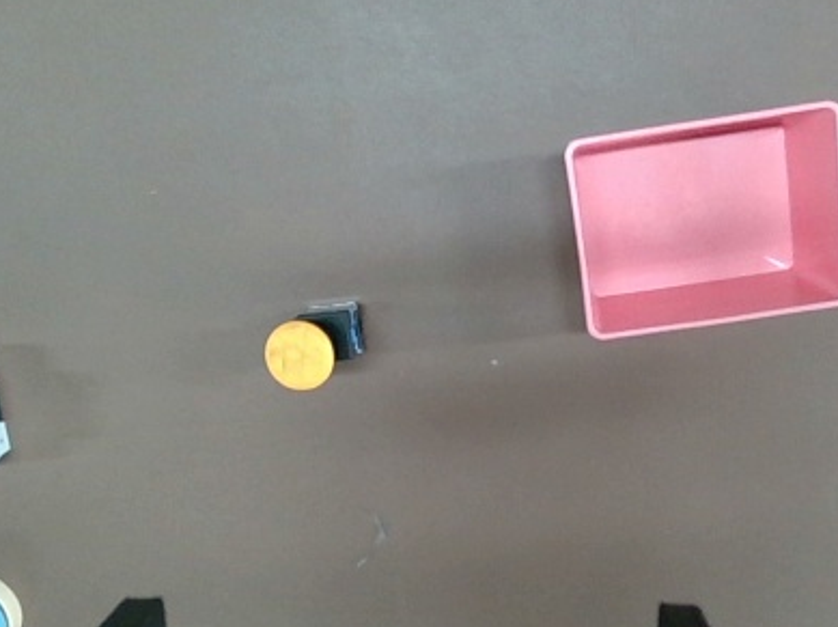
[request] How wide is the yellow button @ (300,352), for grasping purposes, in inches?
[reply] About 1.5 inches.
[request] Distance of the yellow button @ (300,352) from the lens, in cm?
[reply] About 45.5 centimetres.
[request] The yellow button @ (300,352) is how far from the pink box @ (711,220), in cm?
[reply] About 25.9 centimetres.
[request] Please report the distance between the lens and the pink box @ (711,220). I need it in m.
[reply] About 0.511 metres.
